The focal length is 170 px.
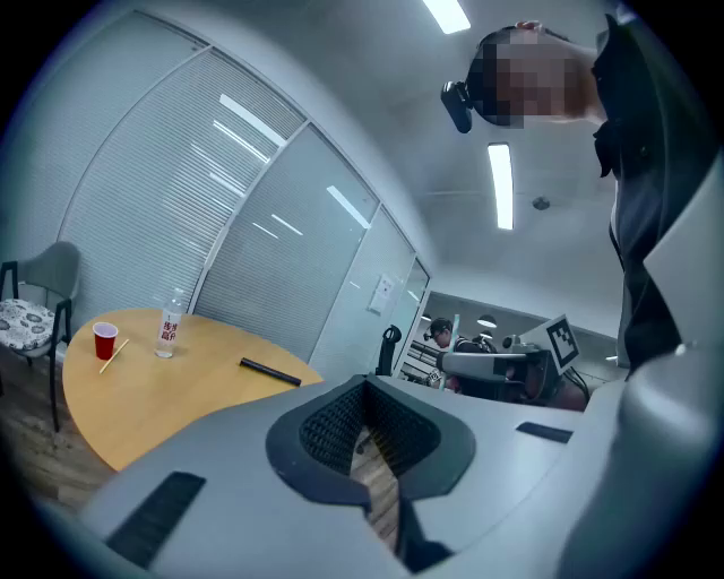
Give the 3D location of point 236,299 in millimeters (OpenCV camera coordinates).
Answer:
(-885, 70, 1047)

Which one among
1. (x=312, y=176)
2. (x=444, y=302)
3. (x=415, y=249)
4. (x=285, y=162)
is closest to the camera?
(x=285, y=162)

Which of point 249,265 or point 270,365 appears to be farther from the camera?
point 249,265

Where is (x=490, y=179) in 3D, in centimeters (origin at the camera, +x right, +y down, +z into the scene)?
(162.1, -139.8, 163.8)

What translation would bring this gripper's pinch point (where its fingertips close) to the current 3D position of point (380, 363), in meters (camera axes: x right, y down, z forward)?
(0.154, 0.609, 1.330)

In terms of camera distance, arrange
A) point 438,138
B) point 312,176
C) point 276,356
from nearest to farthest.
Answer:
1. point 276,356
2. point 312,176
3. point 438,138

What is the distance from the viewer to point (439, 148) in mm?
1640

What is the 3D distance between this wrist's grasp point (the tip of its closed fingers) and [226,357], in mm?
767

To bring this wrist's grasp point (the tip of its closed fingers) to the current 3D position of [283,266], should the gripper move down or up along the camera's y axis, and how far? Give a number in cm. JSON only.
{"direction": "up", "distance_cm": 23.2}

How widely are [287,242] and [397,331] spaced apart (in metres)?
1.273

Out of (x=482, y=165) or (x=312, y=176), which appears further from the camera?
(x=482, y=165)

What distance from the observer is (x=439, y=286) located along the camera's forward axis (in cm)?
319.2

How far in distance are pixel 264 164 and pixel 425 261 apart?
8.846 ft

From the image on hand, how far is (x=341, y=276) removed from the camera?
167.8cm

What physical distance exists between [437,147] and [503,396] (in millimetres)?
2506

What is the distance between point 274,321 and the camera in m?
1.280

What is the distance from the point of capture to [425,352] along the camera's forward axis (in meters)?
5.339

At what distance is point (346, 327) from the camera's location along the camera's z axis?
1.882 m

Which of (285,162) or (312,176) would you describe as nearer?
(285,162)

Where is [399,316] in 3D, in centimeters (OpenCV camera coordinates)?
(59.9, 43.0, 266.7)

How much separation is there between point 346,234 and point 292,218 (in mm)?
558

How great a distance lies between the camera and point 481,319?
401.3 cm

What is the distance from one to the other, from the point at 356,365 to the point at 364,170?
7.714 ft

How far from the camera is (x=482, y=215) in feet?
7.202

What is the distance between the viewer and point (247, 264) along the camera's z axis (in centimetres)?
105.6

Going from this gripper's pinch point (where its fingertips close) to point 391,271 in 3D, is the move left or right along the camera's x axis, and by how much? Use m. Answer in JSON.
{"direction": "right", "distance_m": 0.390}

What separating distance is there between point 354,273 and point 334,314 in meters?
0.489
